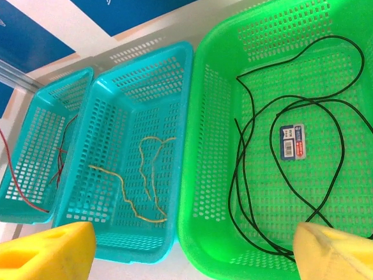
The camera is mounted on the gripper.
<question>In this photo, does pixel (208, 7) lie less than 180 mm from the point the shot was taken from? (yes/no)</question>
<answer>No</answer>
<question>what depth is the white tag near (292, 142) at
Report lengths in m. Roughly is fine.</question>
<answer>I'd estimate 0.36 m.</answer>
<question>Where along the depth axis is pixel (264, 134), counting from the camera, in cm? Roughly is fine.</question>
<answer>Around 40 cm.</answer>
